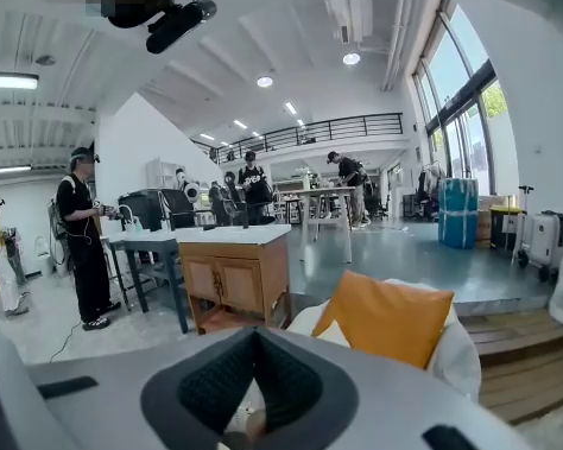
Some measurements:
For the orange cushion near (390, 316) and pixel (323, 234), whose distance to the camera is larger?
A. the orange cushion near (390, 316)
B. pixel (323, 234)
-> B
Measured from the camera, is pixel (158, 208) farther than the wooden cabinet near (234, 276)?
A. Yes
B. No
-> A
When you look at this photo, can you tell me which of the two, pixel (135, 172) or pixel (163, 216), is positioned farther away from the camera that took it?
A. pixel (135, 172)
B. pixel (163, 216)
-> A
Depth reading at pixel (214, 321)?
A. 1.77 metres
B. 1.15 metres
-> B
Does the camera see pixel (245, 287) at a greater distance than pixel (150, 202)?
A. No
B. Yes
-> A
